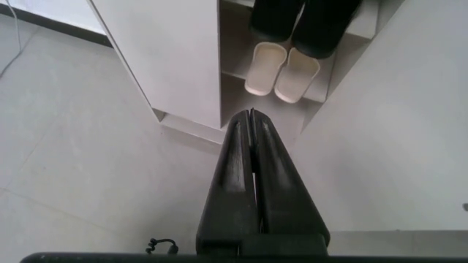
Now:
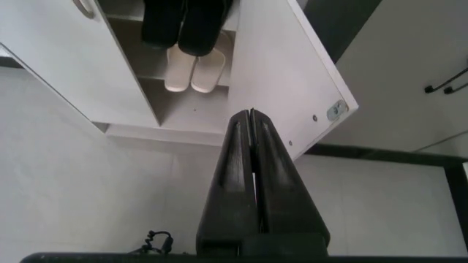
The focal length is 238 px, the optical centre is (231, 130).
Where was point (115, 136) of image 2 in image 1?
[168, 127]
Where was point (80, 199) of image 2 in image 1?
[122, 184]
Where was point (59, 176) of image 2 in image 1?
[107, 155]
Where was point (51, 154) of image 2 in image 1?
[105, 131]
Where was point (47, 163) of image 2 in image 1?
[99, 139]
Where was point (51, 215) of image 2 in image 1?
[91, 194]
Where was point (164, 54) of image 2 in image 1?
[249, 51]
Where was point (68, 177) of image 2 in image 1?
[115, 158]
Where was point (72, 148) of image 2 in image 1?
[125, 130]
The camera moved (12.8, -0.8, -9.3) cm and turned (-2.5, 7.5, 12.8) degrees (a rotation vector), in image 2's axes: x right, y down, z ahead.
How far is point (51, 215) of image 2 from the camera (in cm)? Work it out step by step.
In image 1: (91, 194)
Lens distortion: small
Corrected for the turn = (91, 194) rotated by (2.5, -7.5, -12.8) degrees = (67, 223)
Disparity in x = 67 - 51 = 16 px
Pixels from centre = 67 - 231 = -164 px
Depth = (focal length * move right - pixels from centre * move ahead) / disparity = (238 * 12.8 - (-164) * (-9.3)) / 16 = (3046.4 - 1525.2) / 16 = 1521.2 / 16 = 95.1 cm
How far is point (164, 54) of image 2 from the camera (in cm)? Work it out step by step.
In image 1: (249, 51)
Lens distortion: small
Corrected for the turn = (249, 51) rotated by (2.5, -7.5, -12.8) degrees = (199, 40)
Disparity in x = 199 - 164 = 35 px
Pixels from centre = 199 - 231 = -32 px
Depth = (focal length * move right - pixels from centre * move ahead) / disparity = (238 * 12.8 - (-32) * (-9.3)) / 35 = (3046.4 - 297.6) / 35 = 2748.8 / 35 = 78.5 cm
